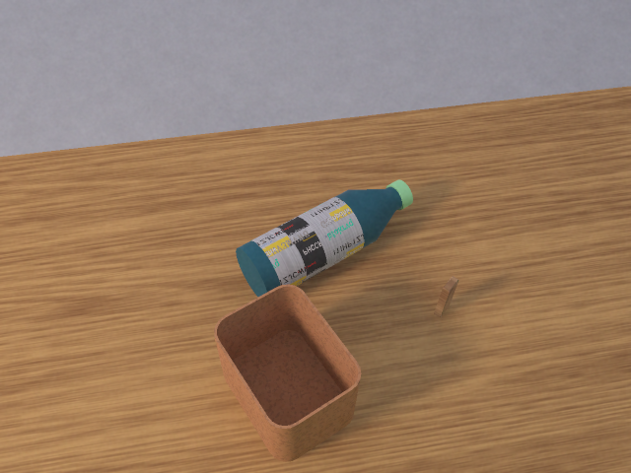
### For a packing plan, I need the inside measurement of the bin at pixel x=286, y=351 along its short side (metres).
0.08

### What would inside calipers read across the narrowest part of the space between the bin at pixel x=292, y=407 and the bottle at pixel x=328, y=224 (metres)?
0.02

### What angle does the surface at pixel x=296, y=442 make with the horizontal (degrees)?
90

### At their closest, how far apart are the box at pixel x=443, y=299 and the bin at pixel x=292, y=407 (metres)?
0.12

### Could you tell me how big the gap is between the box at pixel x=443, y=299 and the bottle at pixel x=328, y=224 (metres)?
0.09

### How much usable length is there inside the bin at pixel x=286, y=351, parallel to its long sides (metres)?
0.11

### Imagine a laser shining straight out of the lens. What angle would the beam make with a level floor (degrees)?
54

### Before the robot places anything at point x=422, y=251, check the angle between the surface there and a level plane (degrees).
0

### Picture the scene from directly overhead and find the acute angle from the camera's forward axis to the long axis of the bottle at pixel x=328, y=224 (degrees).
54

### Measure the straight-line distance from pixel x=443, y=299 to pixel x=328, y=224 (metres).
0.13

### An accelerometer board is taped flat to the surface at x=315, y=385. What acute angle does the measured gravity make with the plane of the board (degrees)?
90

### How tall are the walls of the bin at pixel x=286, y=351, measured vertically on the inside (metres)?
0.08

